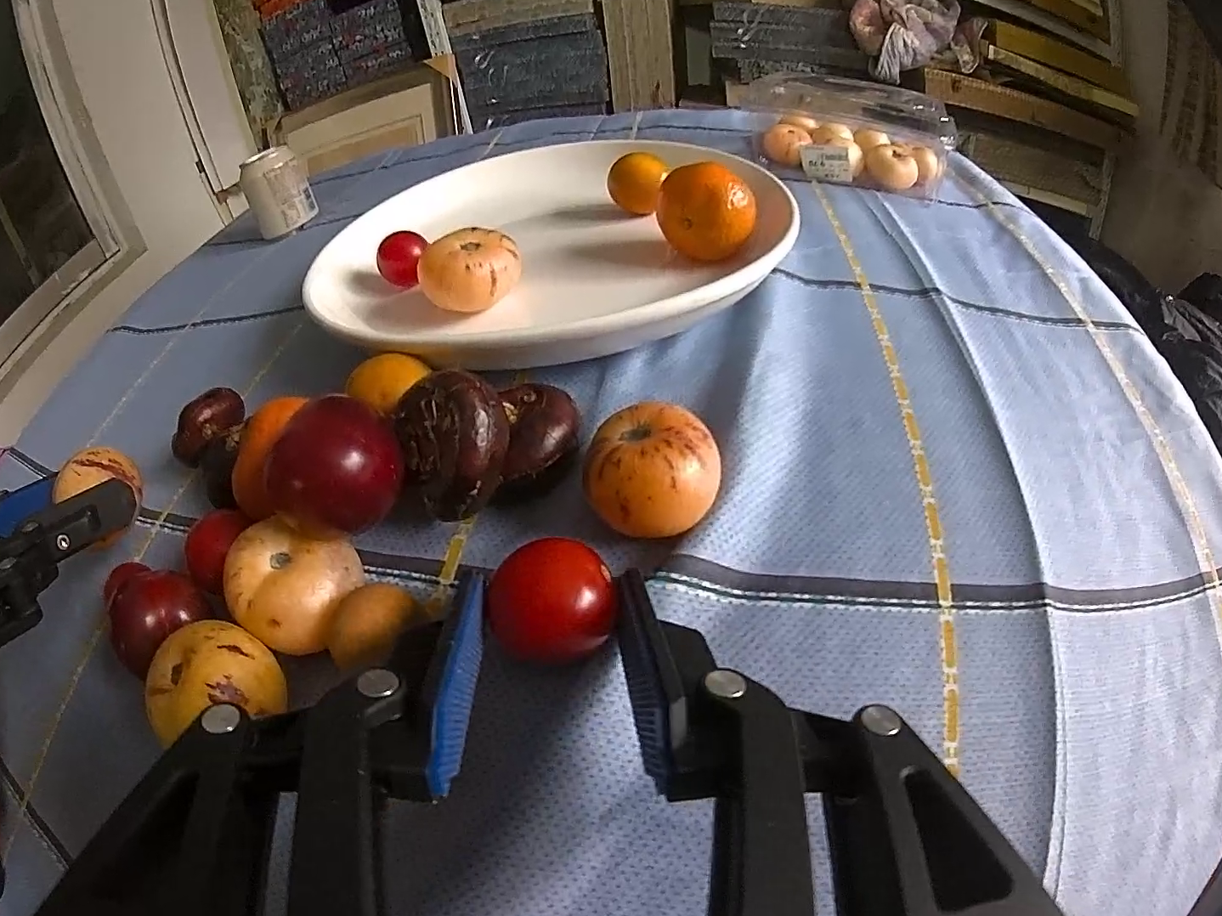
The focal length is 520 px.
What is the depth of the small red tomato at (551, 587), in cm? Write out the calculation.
True size ≈ 2.9 cm
Edges: (551, 538), (551, 663)
Size in pixels = 663 − 538 = 125 px
Depth = focal length × true size ÷ size in pixels = 520 × 2.9 ÷ 125 = 12.1 cm
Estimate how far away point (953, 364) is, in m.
0.172
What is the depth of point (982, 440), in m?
0.144
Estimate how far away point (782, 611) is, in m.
0.126
